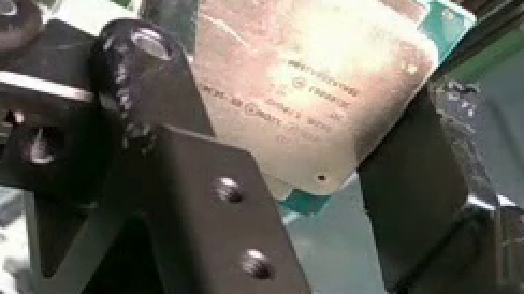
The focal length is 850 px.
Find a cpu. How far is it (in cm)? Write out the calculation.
Location: (310, 78)
Endpoints: (198, 7), (395, 120)
Size in the image = √((395 - 198)² + (120 - 7)²) = 227 px
Physical size ≈ 4.0 cm
Depth = focal length × physical size / size in the image = 850 × 4.0 / 227 = 15.0 cm
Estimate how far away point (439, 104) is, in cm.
14.5
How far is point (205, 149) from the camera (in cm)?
9.3
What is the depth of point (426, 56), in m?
0.143
